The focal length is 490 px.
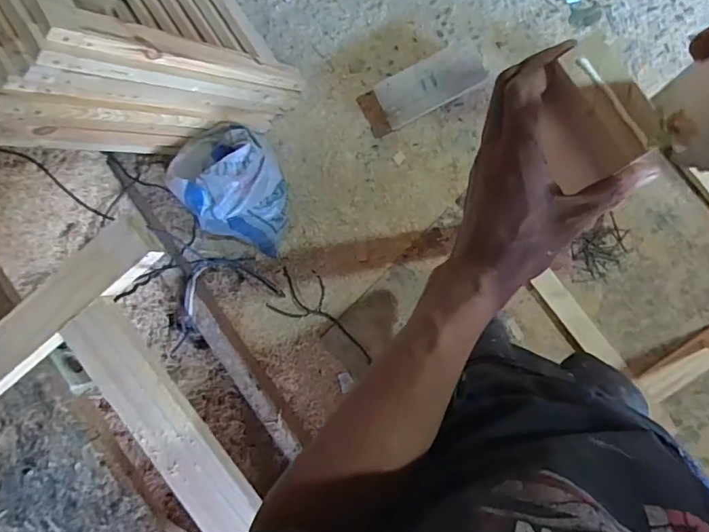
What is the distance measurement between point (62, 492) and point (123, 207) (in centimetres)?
79.2

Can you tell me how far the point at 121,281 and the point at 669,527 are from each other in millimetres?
616

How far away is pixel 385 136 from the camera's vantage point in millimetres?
1392

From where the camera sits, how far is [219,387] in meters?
1.336

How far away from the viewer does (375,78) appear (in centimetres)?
140.6

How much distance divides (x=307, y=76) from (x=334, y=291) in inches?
24.68

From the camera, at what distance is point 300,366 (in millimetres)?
1436

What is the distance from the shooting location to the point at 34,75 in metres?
0.851

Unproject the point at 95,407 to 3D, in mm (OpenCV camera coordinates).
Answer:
(-380, 208, 739)

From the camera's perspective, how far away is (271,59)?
135.9cm

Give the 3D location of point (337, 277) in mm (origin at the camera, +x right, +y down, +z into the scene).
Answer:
(-48, 35, 1433)

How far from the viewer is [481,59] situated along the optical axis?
1.322 metres

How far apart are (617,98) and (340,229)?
1.182 m

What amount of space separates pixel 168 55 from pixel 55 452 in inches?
30.30

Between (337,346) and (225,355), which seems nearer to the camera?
(225,355)

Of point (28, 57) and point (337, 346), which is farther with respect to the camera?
point (337, 346)

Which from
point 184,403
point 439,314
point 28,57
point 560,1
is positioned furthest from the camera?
point 560,1

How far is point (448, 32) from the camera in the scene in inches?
53.19

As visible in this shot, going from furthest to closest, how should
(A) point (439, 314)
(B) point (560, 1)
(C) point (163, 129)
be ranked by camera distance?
(B) point (560, 1), (C) point (163, 129), (A) point (439, 314)

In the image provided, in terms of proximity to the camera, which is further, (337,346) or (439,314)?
(337,346)

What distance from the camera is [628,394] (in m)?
0.732

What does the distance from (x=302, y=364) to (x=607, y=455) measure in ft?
3.884

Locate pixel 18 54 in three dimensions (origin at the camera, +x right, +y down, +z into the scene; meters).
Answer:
(-0.556, -0.350, 0.840)
